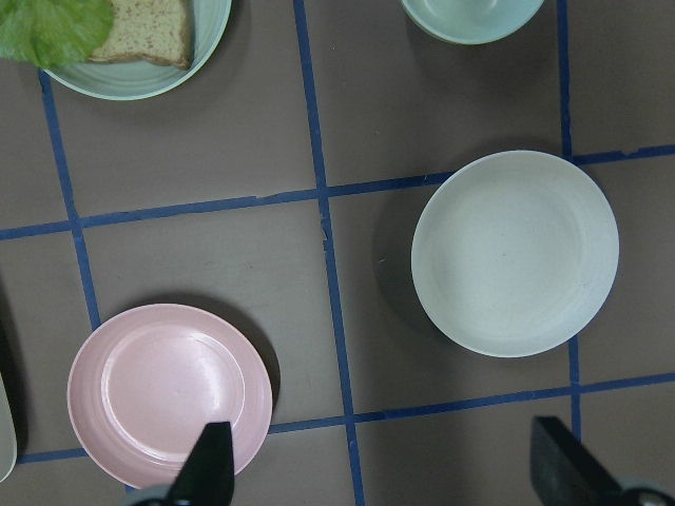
the white plate at x=517, y=239 relative to the jaws, all three axes please
Answer:
Right: 16 cm, up: 4 cm, forward: 33 cm.
depth of the pink plate at x=165, y=369
Answer:
Around 50 cm.
Gripper needs to go left or right to reach the pink plate at x=165, y=369?
Answer:
Left.
